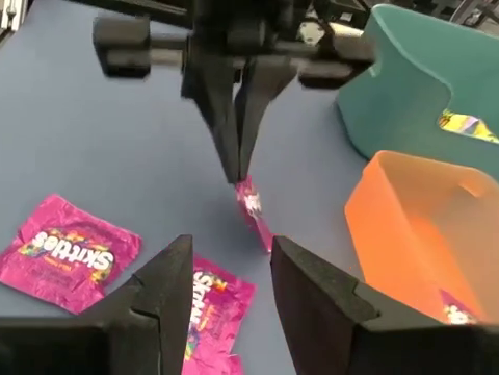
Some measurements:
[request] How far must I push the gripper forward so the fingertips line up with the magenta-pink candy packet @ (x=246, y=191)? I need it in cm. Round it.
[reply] 12cm
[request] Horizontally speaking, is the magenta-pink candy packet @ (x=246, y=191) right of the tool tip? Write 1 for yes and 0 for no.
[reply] 1
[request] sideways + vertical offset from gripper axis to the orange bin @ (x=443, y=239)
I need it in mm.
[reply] 227mm to the right / 109mm down
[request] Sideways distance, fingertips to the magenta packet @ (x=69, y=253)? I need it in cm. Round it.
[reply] 10cm to the left
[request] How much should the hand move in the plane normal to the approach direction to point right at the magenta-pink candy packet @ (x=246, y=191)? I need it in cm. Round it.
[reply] 2cm to the right / 3cm down
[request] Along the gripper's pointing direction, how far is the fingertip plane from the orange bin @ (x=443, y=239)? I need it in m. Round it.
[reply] 0.20m
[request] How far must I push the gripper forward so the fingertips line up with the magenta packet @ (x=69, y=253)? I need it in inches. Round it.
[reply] 4in
